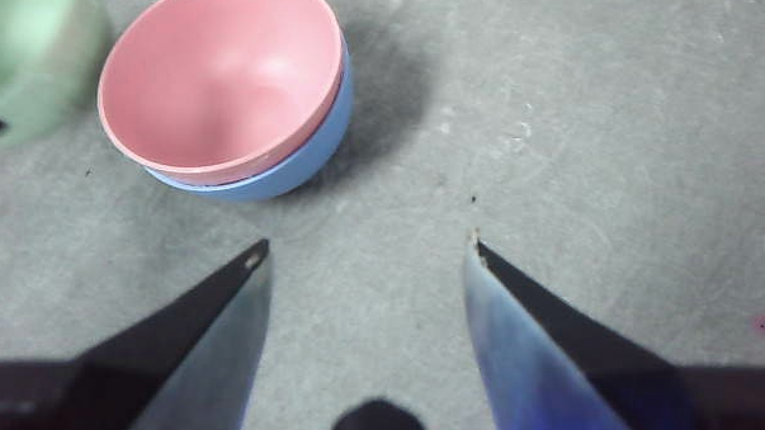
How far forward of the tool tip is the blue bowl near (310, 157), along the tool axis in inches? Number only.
7.4

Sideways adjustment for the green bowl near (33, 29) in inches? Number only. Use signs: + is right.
-10.6

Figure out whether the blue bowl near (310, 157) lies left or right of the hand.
left

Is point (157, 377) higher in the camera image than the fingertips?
no

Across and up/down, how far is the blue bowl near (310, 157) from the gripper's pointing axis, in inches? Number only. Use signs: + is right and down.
(-1.3, 2.2)

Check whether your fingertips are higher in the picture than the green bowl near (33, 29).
no

